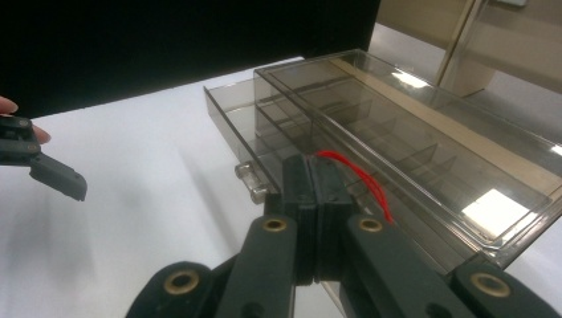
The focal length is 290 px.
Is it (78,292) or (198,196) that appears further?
(198,196)

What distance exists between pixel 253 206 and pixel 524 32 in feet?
5.244

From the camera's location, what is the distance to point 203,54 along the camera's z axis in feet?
2.619

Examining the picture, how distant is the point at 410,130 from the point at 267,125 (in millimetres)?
131

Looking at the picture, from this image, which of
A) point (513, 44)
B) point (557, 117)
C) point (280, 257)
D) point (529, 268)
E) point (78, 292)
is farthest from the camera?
point (557, 117)

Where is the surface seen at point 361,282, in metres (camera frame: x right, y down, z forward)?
(0.018, 0.028, 0.065)

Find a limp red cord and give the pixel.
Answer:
(366,178)

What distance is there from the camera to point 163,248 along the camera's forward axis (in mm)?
248

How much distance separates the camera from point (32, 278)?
225mm

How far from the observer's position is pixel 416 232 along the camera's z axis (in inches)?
6.78

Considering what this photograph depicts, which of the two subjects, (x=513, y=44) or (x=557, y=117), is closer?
(x=513, y=44)

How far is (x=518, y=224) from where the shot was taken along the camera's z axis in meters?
0.145

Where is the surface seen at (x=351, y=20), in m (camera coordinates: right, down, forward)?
(0.254, -0.492, 1.019)

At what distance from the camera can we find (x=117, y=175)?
0.310m

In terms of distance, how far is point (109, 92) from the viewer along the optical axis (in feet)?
2.391

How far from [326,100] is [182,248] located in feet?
0.668

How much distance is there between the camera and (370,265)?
5.8 centimetres

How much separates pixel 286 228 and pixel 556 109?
2.218m
